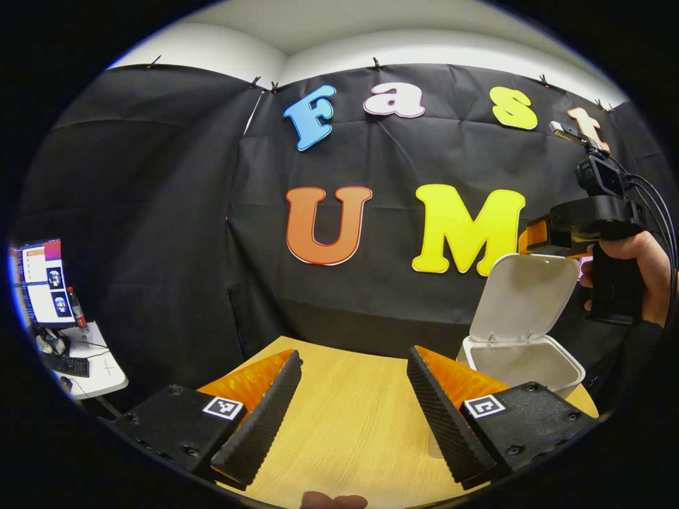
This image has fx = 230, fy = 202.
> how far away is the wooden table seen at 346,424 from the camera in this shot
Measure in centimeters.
39.3
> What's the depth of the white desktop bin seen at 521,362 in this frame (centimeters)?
26.2
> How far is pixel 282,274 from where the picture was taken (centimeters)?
77.5
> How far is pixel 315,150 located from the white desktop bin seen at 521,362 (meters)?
0.867
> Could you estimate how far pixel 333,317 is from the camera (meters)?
0.741
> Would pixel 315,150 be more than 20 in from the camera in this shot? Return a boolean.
True
